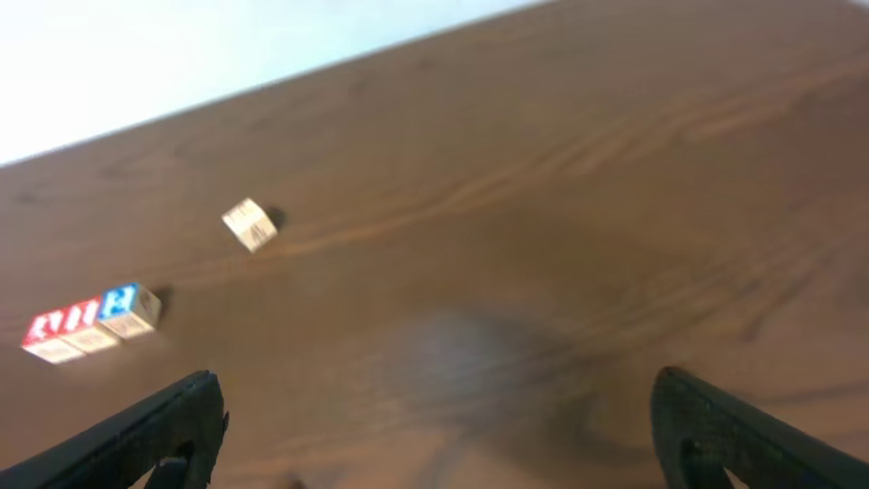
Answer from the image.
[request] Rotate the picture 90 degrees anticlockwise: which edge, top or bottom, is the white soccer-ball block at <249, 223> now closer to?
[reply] bottom
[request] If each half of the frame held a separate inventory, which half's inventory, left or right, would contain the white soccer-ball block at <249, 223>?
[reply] left
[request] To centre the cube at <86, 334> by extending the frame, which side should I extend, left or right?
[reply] left
